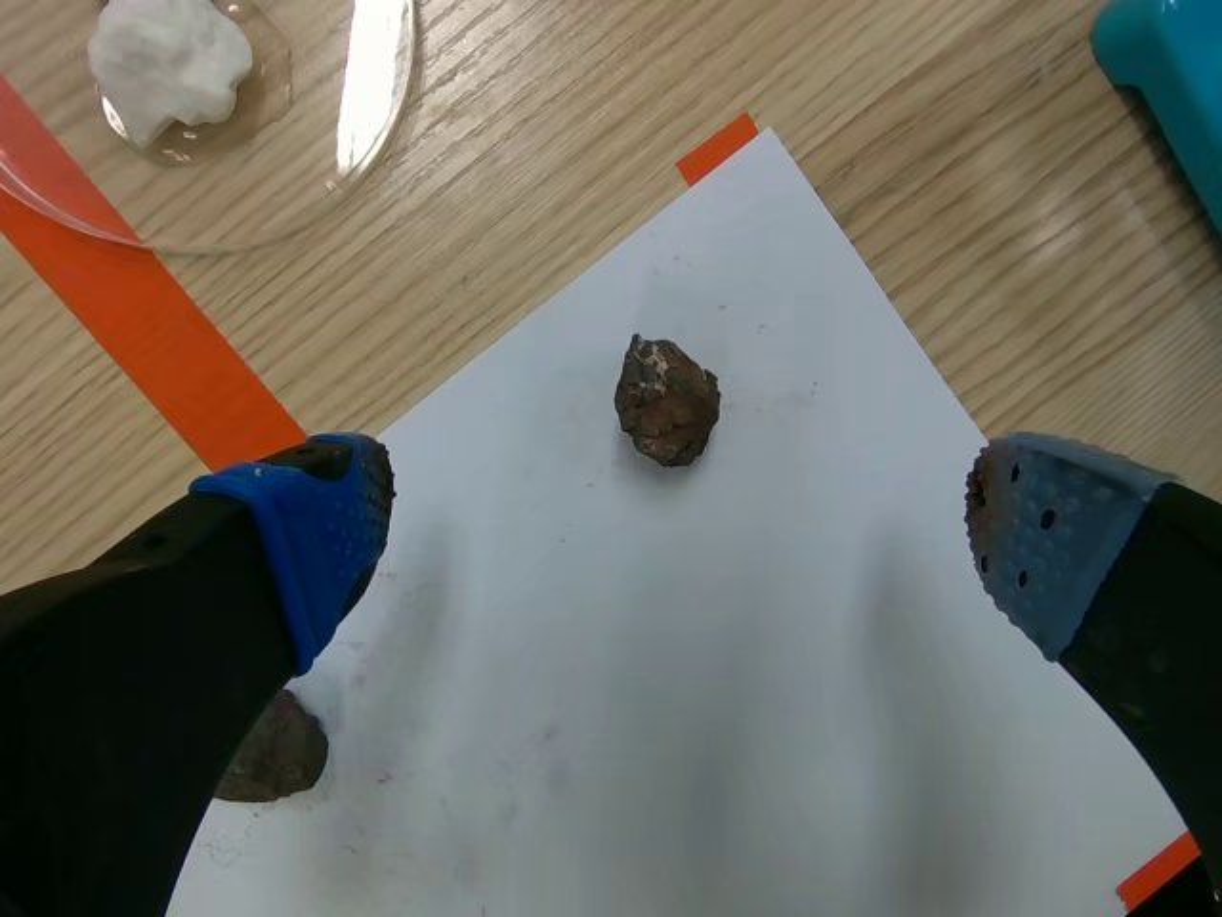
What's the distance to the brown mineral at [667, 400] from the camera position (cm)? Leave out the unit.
14.1
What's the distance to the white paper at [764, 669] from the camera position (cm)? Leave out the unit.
17.0
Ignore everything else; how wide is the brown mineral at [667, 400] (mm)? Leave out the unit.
21
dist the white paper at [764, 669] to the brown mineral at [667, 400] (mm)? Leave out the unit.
69
